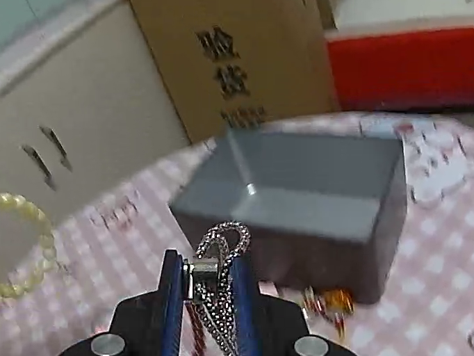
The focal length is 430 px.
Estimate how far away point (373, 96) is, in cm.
143.7
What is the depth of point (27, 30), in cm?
98.6
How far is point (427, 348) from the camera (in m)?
0.21
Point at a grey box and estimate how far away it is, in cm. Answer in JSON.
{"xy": [303, 198], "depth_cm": 34.9}
